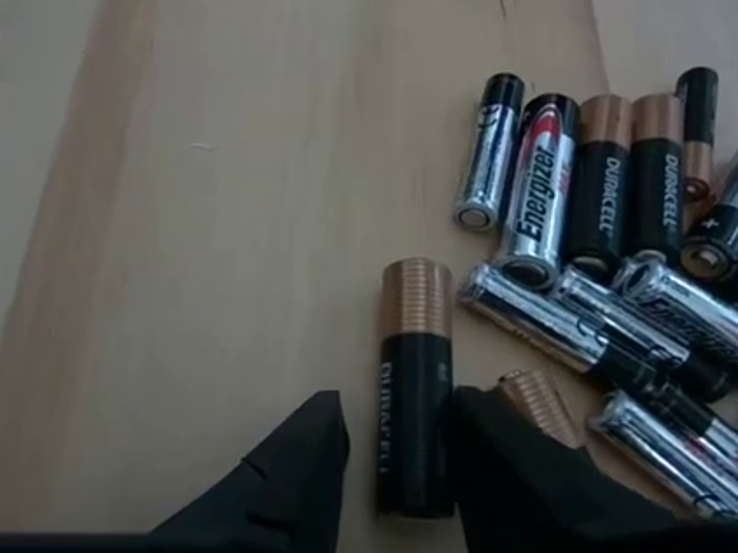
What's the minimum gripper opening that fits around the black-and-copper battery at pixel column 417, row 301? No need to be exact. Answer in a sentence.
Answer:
To fit around the black-and-copper battery at pixel column 417, row 301, the fingers should spread 13 mm.
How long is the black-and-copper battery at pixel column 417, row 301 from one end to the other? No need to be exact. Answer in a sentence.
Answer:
In real life, the black-and-copper battery at pixel column 417, row 301 is about 48 mm long.
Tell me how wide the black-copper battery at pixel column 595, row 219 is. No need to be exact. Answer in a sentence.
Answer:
Side to side, the width of the black-copper battery at pixel column 595, row 219 is about 11 mm.
